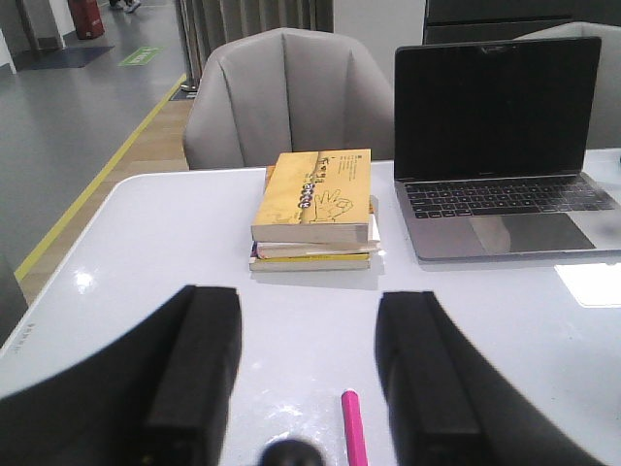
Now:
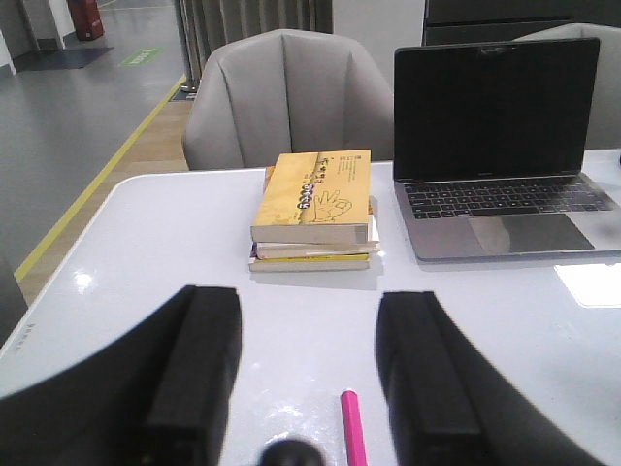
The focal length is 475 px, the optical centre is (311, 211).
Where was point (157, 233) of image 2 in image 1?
[157, 232]
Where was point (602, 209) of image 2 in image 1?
[602, 208]
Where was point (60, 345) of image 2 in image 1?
[60, 344]
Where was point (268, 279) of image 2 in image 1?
[268, 278]
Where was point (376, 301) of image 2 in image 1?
[377, 301]
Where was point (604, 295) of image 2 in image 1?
[604, 295]
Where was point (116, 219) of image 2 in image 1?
[117, 219]
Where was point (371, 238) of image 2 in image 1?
[371, 237]
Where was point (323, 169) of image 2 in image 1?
[324, 168]
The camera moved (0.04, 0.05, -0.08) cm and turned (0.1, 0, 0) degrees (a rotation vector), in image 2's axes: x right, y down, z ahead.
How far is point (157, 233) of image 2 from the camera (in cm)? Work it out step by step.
Match in image 1: (157, 232)
Lens distortion: small
Without the rotation = (157, 232) rotated by (-0.1, 0, 0) degrees = (157, 233)
Parallax in x = 157 − 157 = 0 px, too small to triangulate
Depth by eye ≈ 69.7 cm
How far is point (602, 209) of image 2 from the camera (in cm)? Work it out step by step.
Match in image 1: (602, 208)
Lens distortion: small
Without the rotation = (602, 208) rotated by (-0.1, 0, 0) degrees = (602, 209)
Parallax in x = 602 − 602 = 0 px, too small to triangulate
Depth by eye ≈ 67.4 cm
